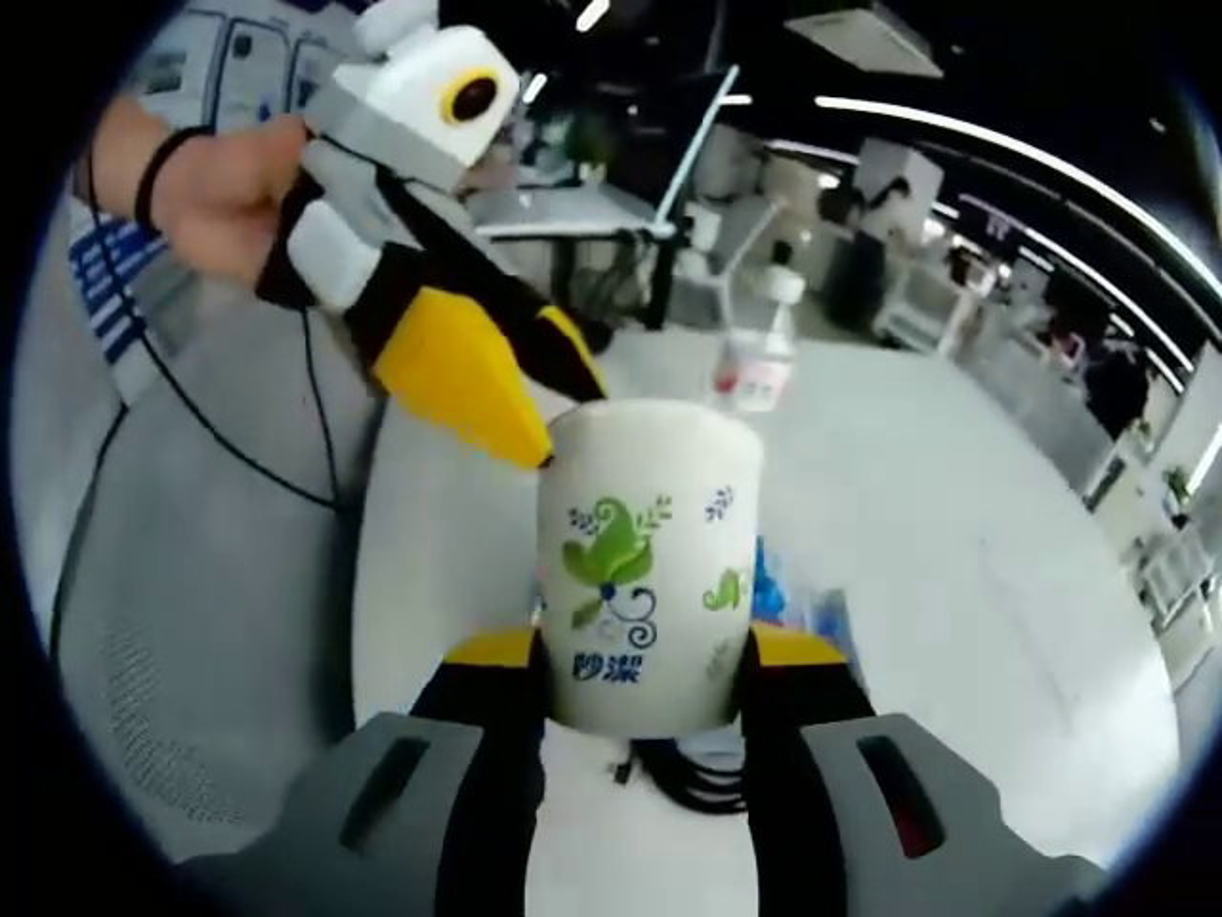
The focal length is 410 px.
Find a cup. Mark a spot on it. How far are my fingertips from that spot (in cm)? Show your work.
Where the fingertips would meet: pixel (664, 613), depth ≈ 12.8 cm
Cup: pixel (642, 574), depth ≈ 8.3 cm
Ahead = object depth − fingertip depth = 8.3 − 12.8 = -4.5 cm
Right of the fingertips ≈ -0.9 cm
Down from the fingertips ≈ -2.9 cm
Distance = √(ahead² + right² + down²) = √((-4.5)² + (-0.9)² + (-2.9)²) = 5.4 cm
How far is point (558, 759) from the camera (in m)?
0.161
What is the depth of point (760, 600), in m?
0.217
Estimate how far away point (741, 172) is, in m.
3.882
